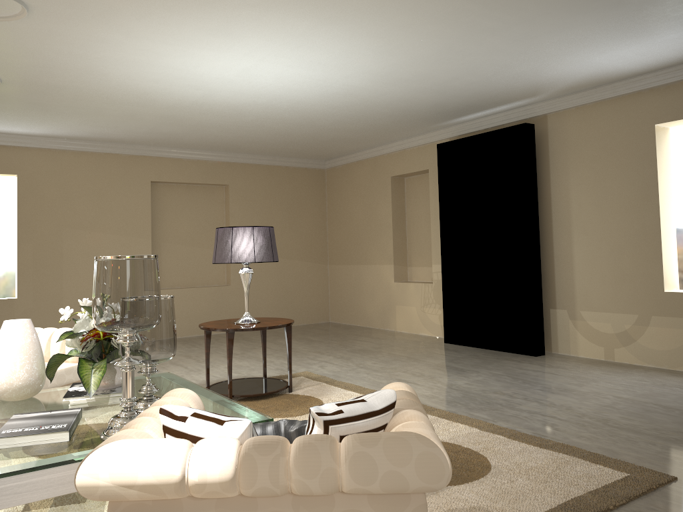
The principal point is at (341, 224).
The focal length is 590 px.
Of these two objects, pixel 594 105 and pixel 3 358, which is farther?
pixel 594 105

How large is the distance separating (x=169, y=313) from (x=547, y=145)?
4215mm

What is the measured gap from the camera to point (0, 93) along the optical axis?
482 cm

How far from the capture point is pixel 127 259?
2.20m

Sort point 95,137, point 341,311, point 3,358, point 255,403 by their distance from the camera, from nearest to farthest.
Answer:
1. point 3,358
2. point 255,403
3. point 95,137
4. point 341,311

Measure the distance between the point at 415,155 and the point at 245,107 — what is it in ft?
7.92

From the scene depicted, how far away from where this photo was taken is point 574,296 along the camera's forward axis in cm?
533

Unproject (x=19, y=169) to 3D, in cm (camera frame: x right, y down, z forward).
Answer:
(-351, -60, 644)

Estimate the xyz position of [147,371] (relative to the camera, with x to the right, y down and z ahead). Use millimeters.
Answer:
(-825, 623, 2506)

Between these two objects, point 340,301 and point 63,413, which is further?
point 340,301

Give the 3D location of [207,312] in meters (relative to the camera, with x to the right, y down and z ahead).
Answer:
(-1.72, 1.13, 7.55)

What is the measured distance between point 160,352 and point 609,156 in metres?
4.16

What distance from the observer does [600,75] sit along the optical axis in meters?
4.79

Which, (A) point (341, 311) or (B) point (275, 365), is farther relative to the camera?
(A) point (341, 311)

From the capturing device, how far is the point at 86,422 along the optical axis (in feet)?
17.5

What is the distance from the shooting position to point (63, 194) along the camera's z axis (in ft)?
21.9

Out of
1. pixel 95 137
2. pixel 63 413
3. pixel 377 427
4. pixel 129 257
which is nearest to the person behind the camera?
pixel 377 427

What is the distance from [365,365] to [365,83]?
7.94 feet

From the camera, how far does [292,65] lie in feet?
14.2

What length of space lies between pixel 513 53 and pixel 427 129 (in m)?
2.49

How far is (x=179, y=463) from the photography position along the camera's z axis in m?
1.33

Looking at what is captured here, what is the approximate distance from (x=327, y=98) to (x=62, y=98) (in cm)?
226

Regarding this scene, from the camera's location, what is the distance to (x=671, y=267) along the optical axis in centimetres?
476
